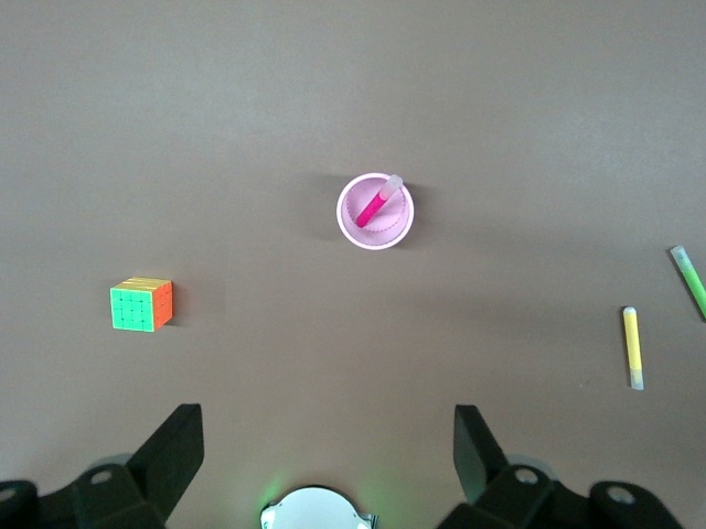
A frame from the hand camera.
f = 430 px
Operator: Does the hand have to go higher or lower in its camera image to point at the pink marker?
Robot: Go up to aim at the pink marker.
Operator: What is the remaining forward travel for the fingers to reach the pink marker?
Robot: Something like 33.8 cm.
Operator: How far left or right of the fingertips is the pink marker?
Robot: Maybe 5.2 cm right.
